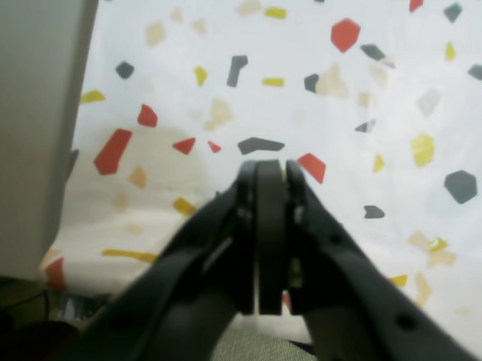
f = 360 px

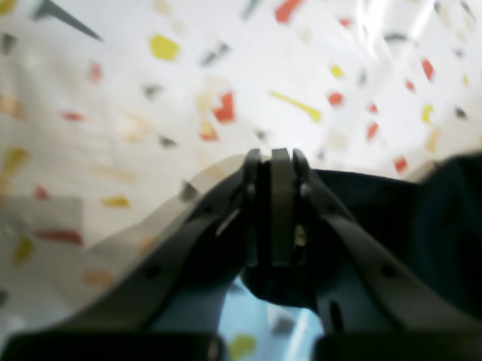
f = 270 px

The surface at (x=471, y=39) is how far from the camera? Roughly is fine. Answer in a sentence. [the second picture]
The camera sees the surface at (x=471, y=39) at a depth of 6 inches.

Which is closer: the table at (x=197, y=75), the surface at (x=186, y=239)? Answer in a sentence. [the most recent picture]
Depth-wise, of the table at (x=197, y=75) and the surface at (x=186, y=239), the nearer is the surface at (x=186, y=239).

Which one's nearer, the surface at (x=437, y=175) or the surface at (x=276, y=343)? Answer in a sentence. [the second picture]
Of the surface at (x=437, y=175) and the surface at (x=276, y=343), the shallower in depth is the surface at (x=276, y=343).

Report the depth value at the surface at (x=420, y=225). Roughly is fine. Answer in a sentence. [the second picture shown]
Seen from the camera, the surface at (x=420, y=225) lies at a depth of 5 inches.

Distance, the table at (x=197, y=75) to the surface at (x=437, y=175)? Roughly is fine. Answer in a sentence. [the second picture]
The vector from the table at (x=197, y=75) to the surface at (x=437, y=175) has a length of 5 inches.

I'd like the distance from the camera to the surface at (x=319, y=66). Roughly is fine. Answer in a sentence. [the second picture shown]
The camera is separated from the surface at (x=319, y=66) by 5 inches.

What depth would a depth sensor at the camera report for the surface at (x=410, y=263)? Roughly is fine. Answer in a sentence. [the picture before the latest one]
Relative to the camera, the surface at (x=410, y=263) sits at a depth of 6 inches.

